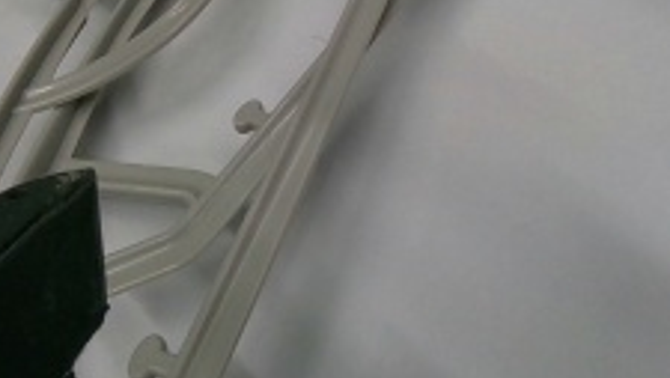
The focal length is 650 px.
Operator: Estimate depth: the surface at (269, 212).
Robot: 6.2 in.
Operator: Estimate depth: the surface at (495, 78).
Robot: 7.8 in.
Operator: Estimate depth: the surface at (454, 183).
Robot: 7.1 in.
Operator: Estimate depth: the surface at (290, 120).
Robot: 6.9 in.
